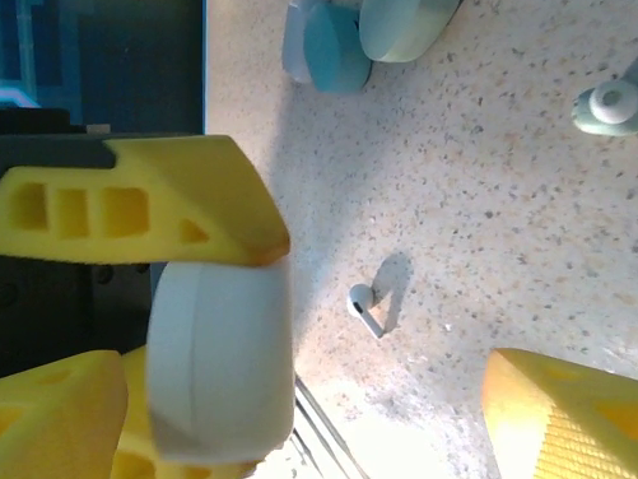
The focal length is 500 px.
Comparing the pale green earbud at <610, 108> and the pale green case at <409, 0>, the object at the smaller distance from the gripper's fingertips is the pale green earbud.
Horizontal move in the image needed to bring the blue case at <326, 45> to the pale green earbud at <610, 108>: right.
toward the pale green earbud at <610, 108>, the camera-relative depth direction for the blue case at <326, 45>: closer
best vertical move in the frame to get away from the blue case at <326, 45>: down
